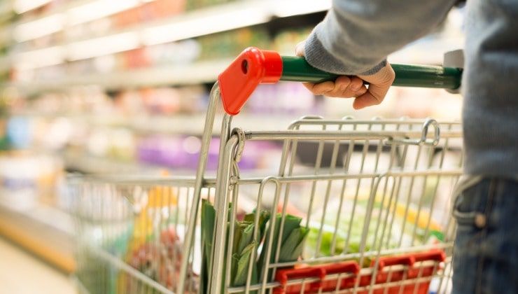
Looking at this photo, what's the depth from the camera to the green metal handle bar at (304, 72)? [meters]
Its depth is about 0.952 meters.
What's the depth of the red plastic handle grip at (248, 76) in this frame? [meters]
The camera is 0.931 meters from the red plastic handle grip at (248, 76).
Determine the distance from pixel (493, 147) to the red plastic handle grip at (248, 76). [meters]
0.305 meters or so.
